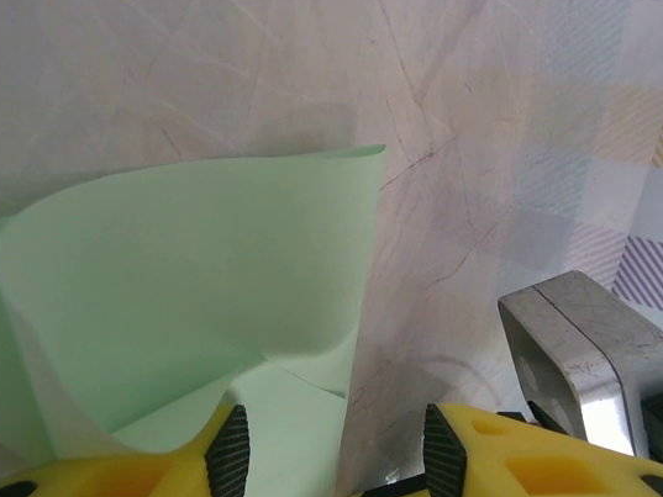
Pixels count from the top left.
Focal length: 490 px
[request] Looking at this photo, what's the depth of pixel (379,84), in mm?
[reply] 102mm.
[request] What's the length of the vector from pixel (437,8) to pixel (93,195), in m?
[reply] 0.09m.
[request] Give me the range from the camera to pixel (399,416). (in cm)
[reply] 17cm.
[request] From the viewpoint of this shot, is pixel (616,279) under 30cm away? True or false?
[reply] False.
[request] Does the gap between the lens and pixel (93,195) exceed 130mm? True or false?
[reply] False.
